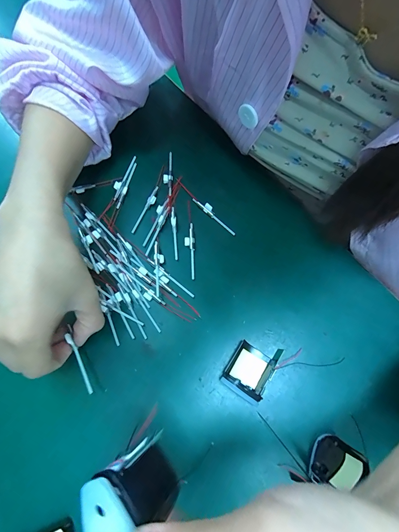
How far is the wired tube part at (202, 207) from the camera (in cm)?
30.5
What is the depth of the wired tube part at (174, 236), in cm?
29.5
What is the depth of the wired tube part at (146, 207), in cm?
30.5
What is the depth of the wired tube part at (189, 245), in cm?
29.4
